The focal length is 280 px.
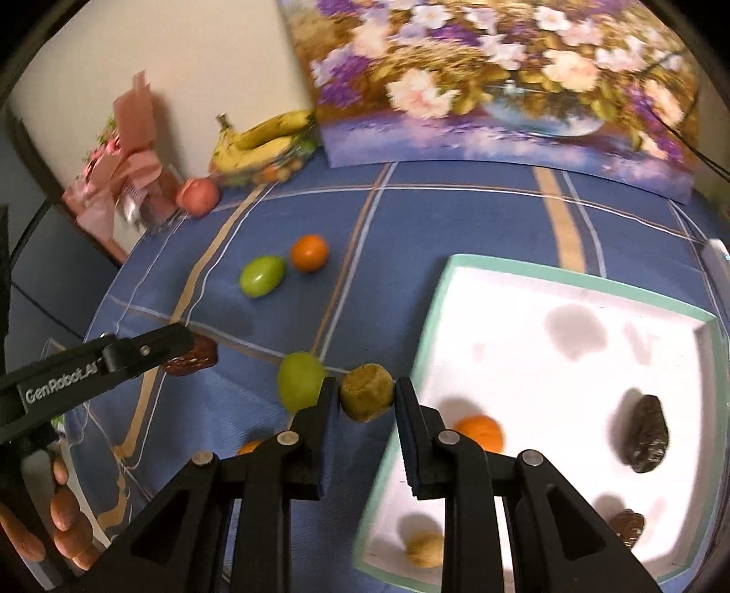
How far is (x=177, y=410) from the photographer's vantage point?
0.237 metres

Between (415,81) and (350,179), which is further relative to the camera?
(350,179)

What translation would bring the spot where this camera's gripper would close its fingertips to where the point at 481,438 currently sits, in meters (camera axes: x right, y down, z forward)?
(0.065, 0.033, 0.006)

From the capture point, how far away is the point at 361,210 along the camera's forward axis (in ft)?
0.996

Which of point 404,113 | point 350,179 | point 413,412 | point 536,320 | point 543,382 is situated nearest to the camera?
point 413,412

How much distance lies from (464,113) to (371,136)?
13.1cm

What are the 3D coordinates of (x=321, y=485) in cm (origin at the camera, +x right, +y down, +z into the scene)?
(-1.1, 4.6, 6.5)

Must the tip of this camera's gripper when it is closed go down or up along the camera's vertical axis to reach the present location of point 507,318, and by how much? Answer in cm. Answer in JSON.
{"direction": "up", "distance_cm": 3.2}

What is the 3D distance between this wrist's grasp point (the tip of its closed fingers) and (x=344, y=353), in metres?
0.094

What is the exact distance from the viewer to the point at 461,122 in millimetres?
277

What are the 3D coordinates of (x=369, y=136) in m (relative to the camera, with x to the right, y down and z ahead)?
(0.008, -0.244, 0.330)

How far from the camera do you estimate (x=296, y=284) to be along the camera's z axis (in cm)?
27.5

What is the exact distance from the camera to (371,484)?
16.5cm

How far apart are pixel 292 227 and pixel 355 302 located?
0.148m

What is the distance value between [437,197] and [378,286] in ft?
0.427

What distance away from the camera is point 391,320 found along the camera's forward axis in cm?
22.5

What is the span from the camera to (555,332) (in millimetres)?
177

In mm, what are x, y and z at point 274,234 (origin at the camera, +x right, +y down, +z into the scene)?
(-111, -98, 328)

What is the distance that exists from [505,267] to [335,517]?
8.74 inches

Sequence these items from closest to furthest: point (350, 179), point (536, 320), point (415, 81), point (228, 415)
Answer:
point (536, 320) → point (228, 415) → point (415, 81) → point (350, 179)

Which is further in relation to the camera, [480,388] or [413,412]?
[480,388]

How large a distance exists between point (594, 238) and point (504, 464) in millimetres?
255

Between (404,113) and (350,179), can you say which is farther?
(350,179)

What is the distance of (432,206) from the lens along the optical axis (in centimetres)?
27.8

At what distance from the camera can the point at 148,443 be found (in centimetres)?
22.5

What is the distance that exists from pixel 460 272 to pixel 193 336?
0.197m

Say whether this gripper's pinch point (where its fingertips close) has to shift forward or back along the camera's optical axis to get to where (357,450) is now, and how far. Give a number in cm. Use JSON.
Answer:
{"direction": "forward", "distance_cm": 5.1}
